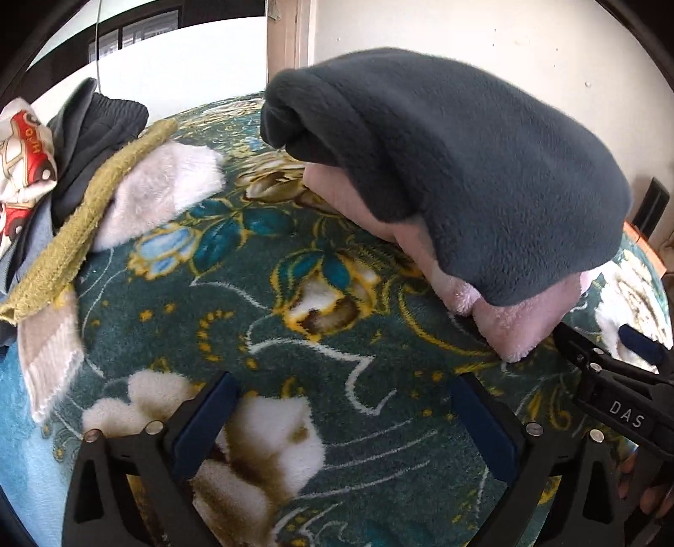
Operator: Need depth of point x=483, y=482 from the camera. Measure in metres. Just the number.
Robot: 0.07
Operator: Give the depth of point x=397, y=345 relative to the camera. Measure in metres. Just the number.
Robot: 0.12
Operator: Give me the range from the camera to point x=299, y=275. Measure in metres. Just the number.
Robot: 0.15
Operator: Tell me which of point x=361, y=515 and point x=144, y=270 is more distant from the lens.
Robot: point x=144, y=270
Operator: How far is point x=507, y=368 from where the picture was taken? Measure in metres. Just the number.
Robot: 0.11
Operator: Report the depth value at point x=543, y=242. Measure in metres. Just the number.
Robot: 0.07
